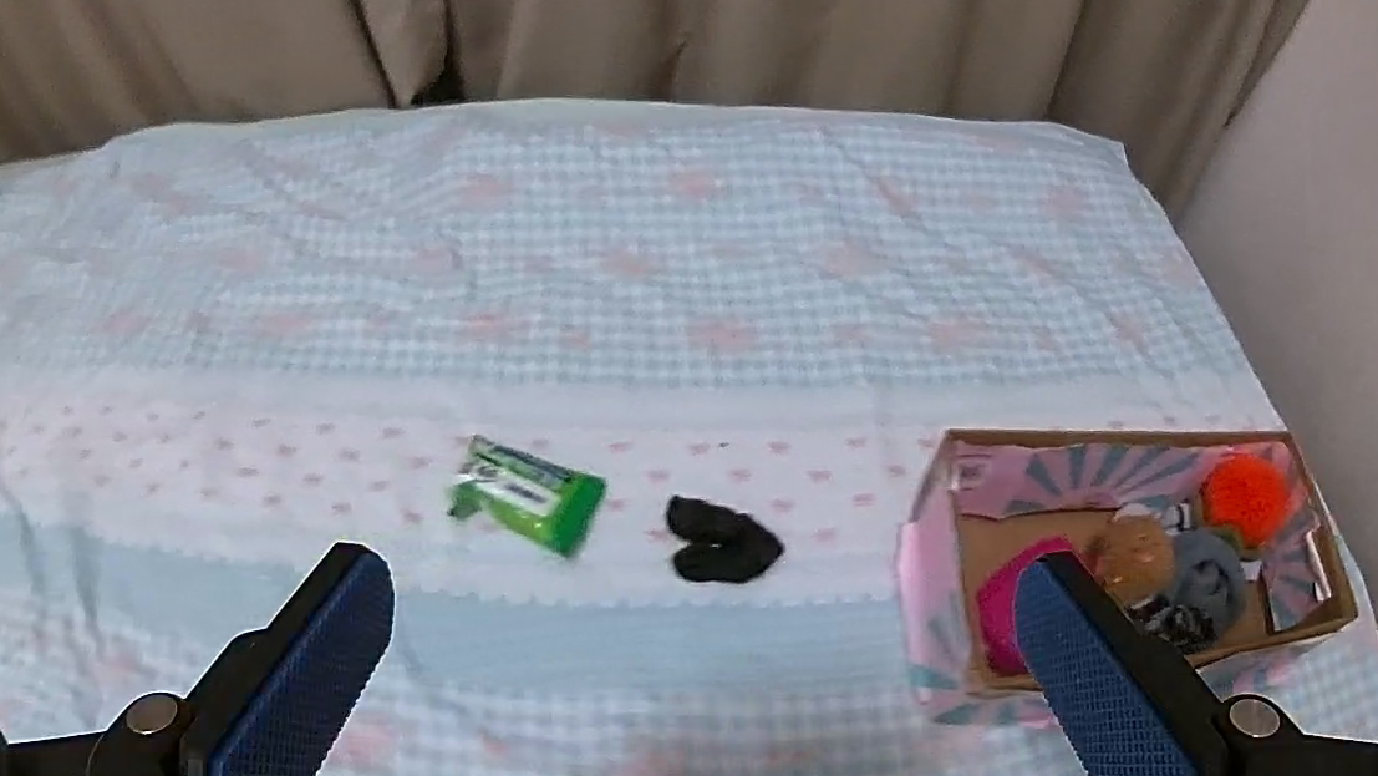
The longest side of the green wipes pack is approximately 10 cm.
The estimated depth of the green wipes pack from the camera is 52 cm.
